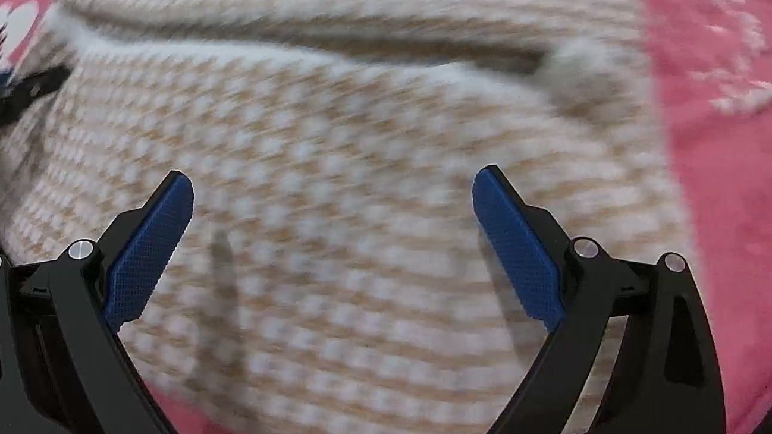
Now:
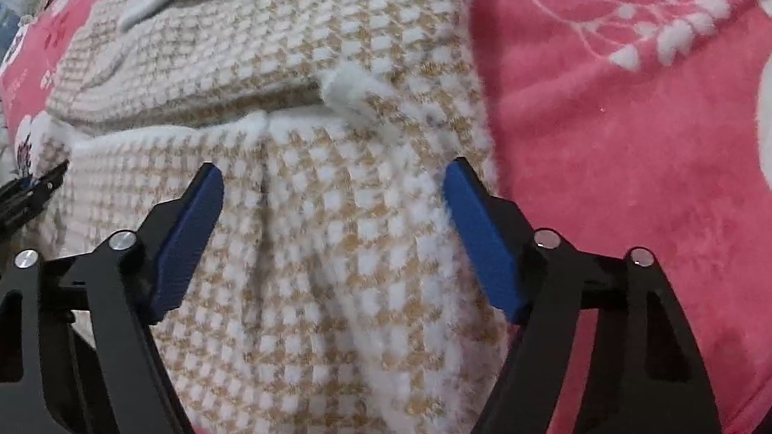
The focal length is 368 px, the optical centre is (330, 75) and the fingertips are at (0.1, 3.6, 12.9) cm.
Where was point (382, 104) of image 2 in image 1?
[619, 82]
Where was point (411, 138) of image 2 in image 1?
[639, 119]
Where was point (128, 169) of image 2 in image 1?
[216, 92]
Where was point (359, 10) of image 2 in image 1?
out of view
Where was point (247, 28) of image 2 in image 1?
out of view
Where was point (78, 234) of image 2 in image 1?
[76, 164]
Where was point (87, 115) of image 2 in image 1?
[128, 11]
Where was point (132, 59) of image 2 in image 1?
out of view
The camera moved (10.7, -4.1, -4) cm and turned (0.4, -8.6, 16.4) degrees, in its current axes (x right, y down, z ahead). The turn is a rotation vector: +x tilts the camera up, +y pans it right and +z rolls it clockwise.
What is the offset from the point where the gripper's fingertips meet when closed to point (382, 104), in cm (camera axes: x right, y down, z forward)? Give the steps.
In image 1: (619, 82)
Lens distortion: too large to triangulate
Depth ≈ 13.8 cm
Right of the camera = (x − centre x) × depth / focal length = (382 − 330) × 13.8 / 368 = 1.9 cm
Down from the camera = (y − centre y) × depth / focal length = (104 − 75) × 13.8 / 368 = 1.1 cm
Offset = (right, down, depth) − fingertips = (1.9, 1.1, 13.8) − (0.1, 3.6, 12.9) = (1.8, -2.5, 0.9) cm
Would the fingertips close on that exact spot? no
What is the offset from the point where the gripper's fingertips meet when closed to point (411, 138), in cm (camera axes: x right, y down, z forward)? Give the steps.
In image 1: (639, 119)
Lens distortion: too large to triangulate
Depth ≈ 13.2 cm
Right of the camera = (x − centre x) × depth / focal length = (411 − 330) × 13.2 / 368 = 2.9 cm
Down from the camera = (y − centre y) × depth / focal length = (138 − 75) × 13.2 / 368 = 2.3 cm
Offset = (right, down, depth) − fingertips = (2.9, 2.3, 13.2) − (0.1, 3.6, 12.9) = (2.8, -1.3, 0.3) cm
Would the fingertips close on that exact spot? maybe
